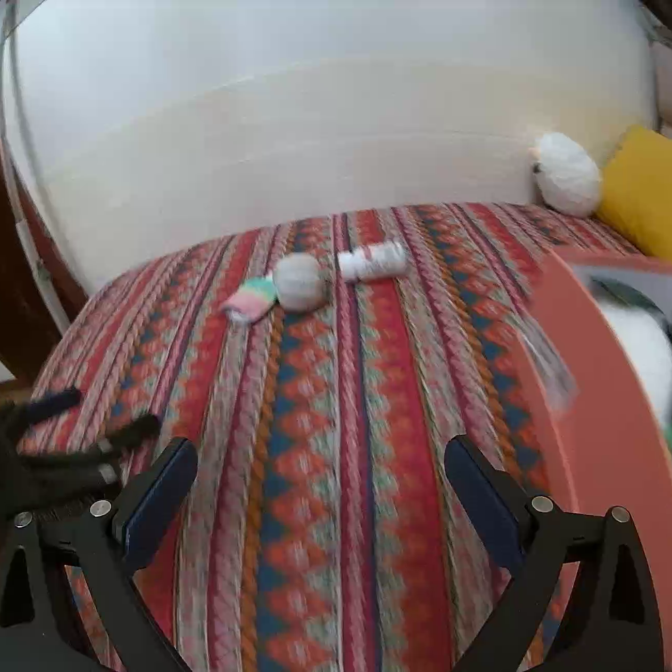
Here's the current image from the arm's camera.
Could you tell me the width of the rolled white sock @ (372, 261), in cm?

About 4.5 cm.

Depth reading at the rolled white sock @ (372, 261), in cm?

About 37.5 cm.

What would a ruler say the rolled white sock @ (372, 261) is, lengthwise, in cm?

About 8.9 cm.

